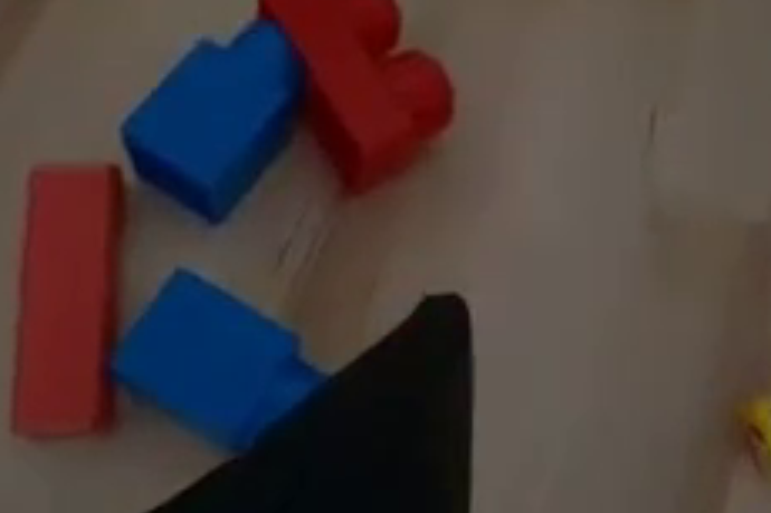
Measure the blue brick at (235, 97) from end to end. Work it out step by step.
True size ≈ 5.6 cm
Endpoints: (161, 186), (286, 37)
Apparent size = sqrt((286 - 161)^2 + (186 - 37)^2) = 194 px
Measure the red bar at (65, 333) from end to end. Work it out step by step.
True size ≈ 7.7 cm
Endpoints: (61, 439), (74, 164)
Apparent size = sqrt((74 - 61)^2 + (439 - 164)^2) = 275 px
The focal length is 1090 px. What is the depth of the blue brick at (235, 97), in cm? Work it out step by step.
Depth = focal length * true size / apparent size = 1090 * 5.6 / 194 = 31.5 cm
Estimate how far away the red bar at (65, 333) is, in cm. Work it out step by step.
Depth = focal length * true size / apparent size = 1090 * 7.7 / 275 = 30.5 cm
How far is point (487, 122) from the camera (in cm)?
35.9
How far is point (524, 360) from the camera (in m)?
0.33
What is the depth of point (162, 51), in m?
0.35
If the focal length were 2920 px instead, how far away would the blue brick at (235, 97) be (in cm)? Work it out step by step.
Depth = focal length * true size / apparent size = 2920 * 5.6 / 194 = 84.3 cm
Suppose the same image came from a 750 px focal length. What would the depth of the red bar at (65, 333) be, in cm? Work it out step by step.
Depth = focal length * true size / apparent size = 750 * 7.7 / 275 = 21.0 cm
